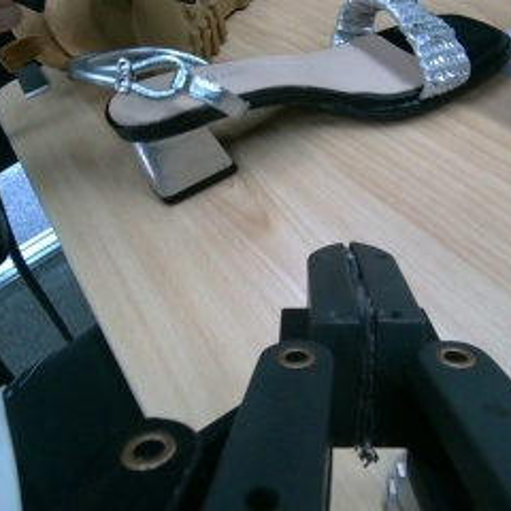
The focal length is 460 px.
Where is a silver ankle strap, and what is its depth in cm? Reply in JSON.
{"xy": [446, 64], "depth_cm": 26.1}
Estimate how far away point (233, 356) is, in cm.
20.8
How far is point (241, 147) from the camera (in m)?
0.293
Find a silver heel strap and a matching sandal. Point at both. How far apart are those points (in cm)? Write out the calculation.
Silver heel strap: at (109, 69), depth ≈ 21.9 cm
Matching sandal: at (388, 73), depth ≈ 28.6 cm
Difference in the image plane ≈ 14.6 cm
Depth difference = 28.6 - 21.9 = 6.7 cm
Distance = √(difference in the image plane² + depth difference²) = √(14.6² + 6.7²) = 16.1 cm
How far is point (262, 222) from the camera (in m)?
0.253
